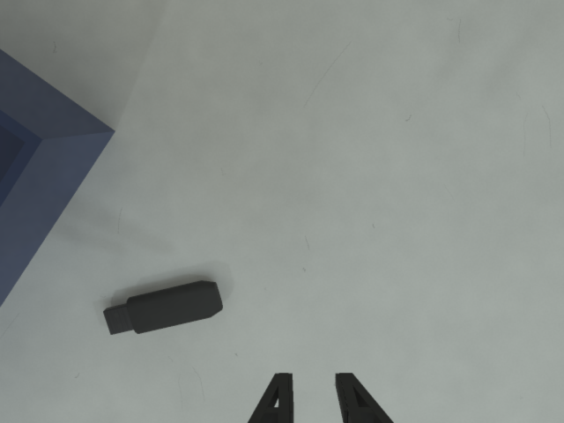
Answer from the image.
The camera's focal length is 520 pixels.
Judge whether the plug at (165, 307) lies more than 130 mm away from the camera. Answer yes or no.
yes
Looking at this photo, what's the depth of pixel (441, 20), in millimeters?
approx. 214 mm
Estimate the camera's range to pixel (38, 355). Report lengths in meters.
approx. 0.248 m
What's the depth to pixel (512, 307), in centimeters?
approx. 23.6 cm
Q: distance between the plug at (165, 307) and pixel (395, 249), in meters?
approx. 0.107 m
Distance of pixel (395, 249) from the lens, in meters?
approx. 0.233 m
